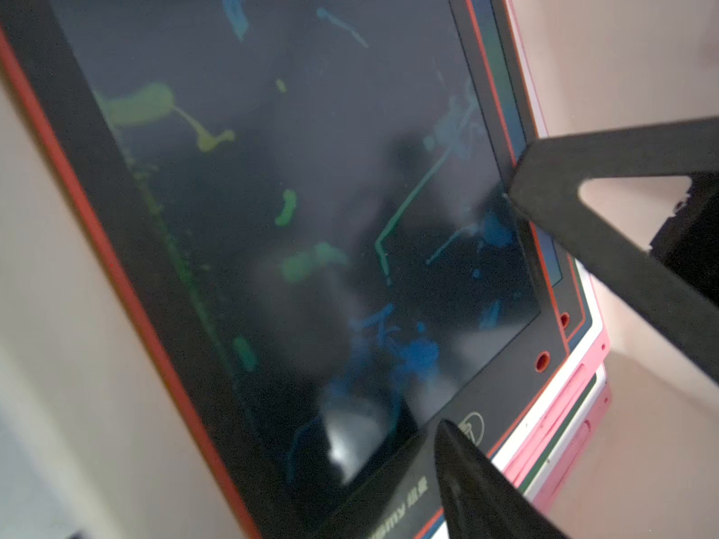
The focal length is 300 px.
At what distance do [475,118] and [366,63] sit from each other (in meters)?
0.05

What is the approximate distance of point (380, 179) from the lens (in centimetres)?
9.3

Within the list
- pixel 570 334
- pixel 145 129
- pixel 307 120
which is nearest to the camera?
pixel 145 129

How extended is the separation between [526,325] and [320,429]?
0.325 feet

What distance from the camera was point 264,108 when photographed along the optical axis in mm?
71

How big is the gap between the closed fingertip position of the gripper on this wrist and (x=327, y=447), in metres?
0.006

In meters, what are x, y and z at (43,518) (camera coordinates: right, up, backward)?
(-0.089, -0.066, -0.077)

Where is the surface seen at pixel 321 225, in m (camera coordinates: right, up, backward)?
(-0.011, 0.011, -0.083)

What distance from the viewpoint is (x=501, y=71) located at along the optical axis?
0.12 m

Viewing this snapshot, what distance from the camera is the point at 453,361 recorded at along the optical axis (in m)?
0.12

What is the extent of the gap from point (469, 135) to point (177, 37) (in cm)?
9.3

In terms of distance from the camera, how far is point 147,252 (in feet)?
0.20

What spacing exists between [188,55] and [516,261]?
0.441 feet

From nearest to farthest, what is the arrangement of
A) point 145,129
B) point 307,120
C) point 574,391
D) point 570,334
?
point 145,129 < point 307,120 < point 570,334 < point 574,391

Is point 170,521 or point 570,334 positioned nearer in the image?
point 170,521

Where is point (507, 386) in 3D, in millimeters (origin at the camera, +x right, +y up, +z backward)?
(58, -44, -130)

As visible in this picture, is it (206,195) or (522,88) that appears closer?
(206,195)

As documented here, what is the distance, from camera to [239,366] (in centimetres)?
7.5

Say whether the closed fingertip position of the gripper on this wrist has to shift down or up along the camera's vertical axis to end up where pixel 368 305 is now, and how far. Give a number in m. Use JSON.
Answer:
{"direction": "up", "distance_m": 0.039}

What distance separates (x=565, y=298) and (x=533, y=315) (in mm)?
26

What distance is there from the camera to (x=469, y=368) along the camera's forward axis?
12.1 centimetres

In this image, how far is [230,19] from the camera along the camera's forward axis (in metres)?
0.07

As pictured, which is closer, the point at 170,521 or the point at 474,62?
the point at 170,521

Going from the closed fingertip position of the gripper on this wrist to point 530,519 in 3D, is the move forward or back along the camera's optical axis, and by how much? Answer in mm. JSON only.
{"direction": "back", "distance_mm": 31}

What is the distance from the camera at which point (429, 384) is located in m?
0.11

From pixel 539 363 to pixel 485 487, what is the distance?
87 mm

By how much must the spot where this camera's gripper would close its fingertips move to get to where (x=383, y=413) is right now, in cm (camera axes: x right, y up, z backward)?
(1.8, 0.6, -0.4)
